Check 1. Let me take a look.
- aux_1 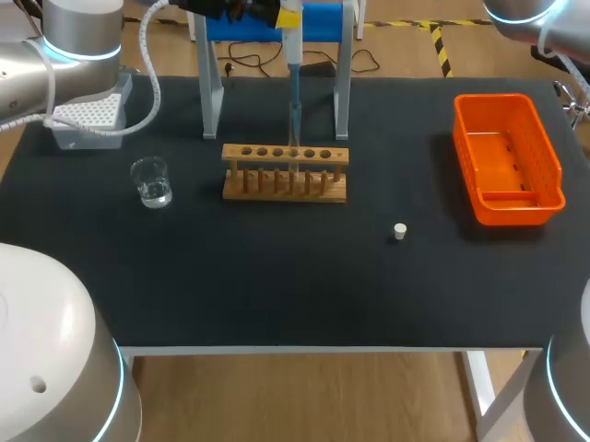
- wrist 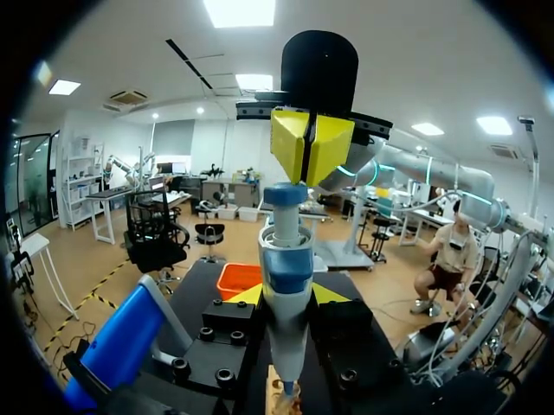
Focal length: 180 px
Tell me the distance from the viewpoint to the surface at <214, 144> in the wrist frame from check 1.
4.87 metres

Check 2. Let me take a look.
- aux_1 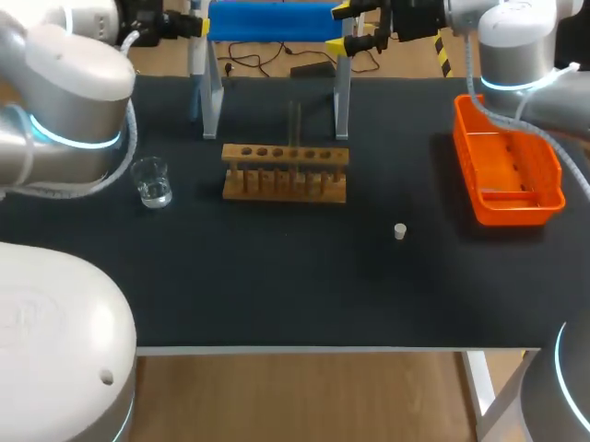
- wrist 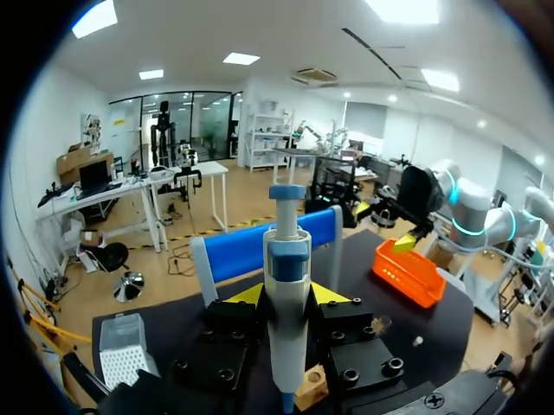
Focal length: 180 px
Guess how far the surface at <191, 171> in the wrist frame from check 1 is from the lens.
4.98 metres

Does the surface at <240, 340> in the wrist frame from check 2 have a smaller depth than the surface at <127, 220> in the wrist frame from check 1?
Yes

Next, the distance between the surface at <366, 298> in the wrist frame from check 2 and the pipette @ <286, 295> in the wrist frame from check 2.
0.50 metres

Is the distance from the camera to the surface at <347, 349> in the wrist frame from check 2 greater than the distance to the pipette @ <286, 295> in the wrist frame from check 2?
No

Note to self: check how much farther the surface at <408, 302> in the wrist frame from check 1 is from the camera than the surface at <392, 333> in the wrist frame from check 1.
0.41 metres

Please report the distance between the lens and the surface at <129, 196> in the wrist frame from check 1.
1.15 metres

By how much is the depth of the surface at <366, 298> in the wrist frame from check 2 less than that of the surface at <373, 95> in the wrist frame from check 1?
1.89 metres

